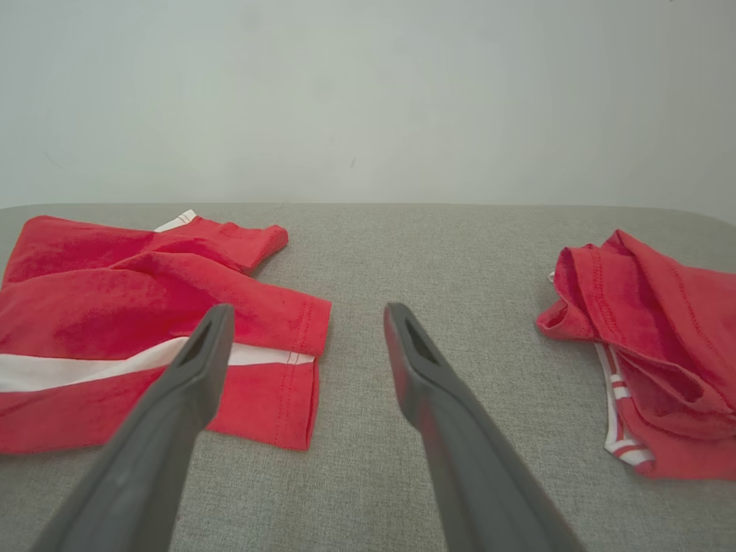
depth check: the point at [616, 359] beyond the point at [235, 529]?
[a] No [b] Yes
b
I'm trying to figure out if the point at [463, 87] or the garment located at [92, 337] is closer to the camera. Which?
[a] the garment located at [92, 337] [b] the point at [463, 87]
a
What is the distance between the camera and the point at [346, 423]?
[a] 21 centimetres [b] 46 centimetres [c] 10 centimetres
a
